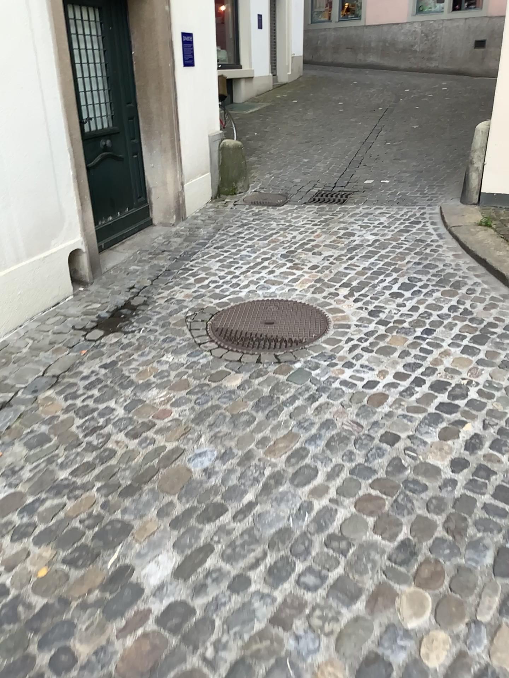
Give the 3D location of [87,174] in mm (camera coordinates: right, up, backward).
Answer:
(-1296, 1226, -4398)

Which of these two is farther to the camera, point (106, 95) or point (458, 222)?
point (458, 222)

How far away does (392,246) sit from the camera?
442cm

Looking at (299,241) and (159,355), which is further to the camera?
(299,241)

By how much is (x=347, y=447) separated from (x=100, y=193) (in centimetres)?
321

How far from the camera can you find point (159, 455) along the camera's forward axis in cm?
226

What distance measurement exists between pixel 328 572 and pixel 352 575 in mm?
71

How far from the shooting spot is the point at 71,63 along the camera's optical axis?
412 cm

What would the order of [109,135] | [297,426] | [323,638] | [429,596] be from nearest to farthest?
1. [323,638]
2. [429,596]
3. [297,426]
4. [109,135]

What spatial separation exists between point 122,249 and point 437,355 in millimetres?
2795

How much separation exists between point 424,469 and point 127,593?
114cm

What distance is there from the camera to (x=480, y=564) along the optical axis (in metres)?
1.71

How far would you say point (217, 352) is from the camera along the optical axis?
304 centimetres

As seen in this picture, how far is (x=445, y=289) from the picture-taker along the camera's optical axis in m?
3.65

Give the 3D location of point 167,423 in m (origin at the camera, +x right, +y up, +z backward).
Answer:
(-0.38, -0.40, -2.46)

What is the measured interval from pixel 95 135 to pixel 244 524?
3.57 metres

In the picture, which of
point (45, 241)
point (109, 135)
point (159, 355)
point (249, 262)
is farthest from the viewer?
point (109, 135)

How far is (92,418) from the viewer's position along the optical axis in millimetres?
2512

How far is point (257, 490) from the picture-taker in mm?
2051

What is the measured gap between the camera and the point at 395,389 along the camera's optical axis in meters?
2.61

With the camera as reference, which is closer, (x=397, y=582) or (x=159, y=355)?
(x=397, y=582)

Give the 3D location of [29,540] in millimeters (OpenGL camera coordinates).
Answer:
(-751, -699, -1885)

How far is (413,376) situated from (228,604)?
149 centimetres
